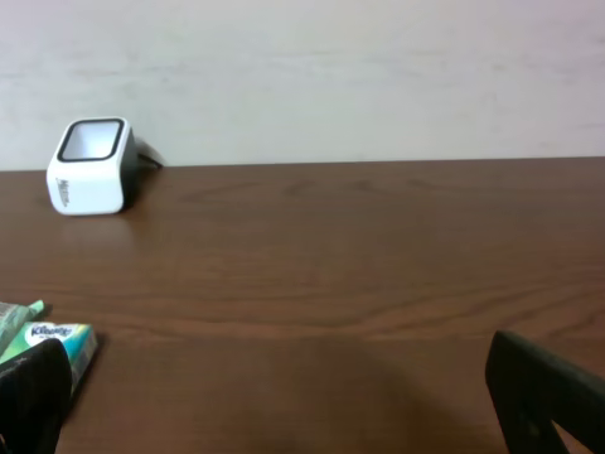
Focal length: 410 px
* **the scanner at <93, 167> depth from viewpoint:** 45.1 centimeters
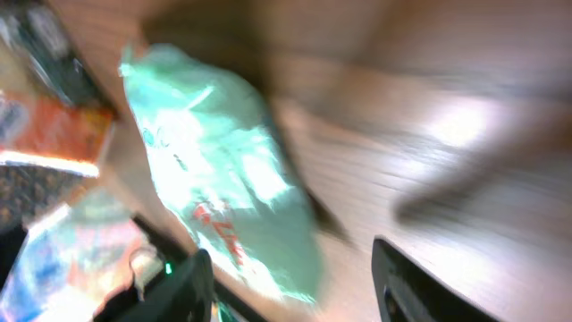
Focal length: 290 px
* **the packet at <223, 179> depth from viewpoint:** 12.0 centimeters
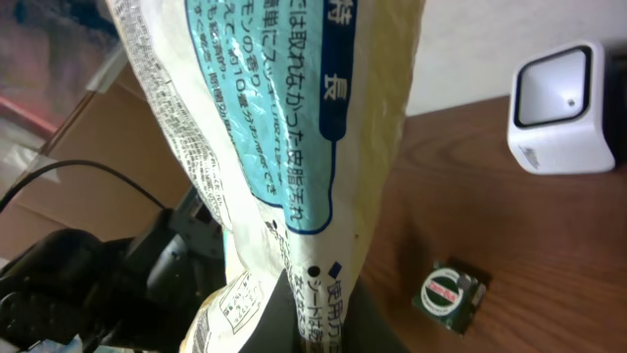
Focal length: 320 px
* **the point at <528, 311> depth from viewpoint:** 31.4 centimeters
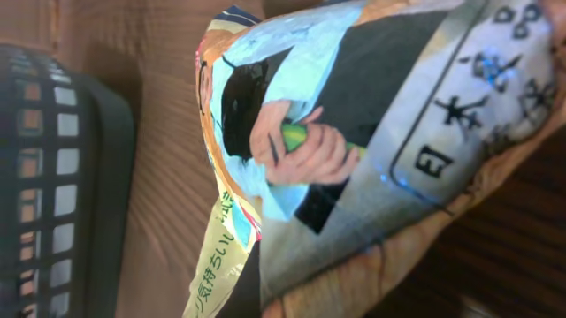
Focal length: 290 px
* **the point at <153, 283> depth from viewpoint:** 24.3 centimeters
